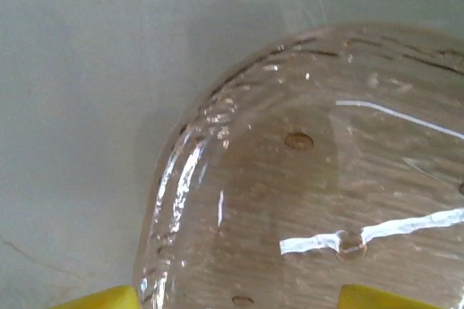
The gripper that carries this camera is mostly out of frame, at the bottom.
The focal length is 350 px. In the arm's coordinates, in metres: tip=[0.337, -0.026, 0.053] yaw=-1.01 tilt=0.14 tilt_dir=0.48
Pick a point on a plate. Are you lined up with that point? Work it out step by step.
Plate: at (349, 191)
Spot straight below the gripper: (236, 241)
Offset right in the picture ≈ 0.039 m
Offset up in the picture ≈ 0.018 m
Picture right, in the arm's axes = (cos(yaw), sin(yaw)) = (cos(-1.01), sin(-1.01)) = (0.532, -0.847)
Picture up, in the arm's axes = (-sin(yaw), cos(yaw)) = (0.847, 0.532)
Move = offset right * picture right + offset up * picture up = 0.039 * (0.532, -0.847) + 0.018 * (0.847, 0.532) = (0.036, -0.023) m
New position = tip + move = (0.337, -0.026) + (0.036, -0.023) = (0.373, -0.049) m
Length of the move = sqrt(0.036^2 + (-0.023)^2) = 0.043 m
Lined up (within 0.02 m)? 0.043 >= 0.02, so no
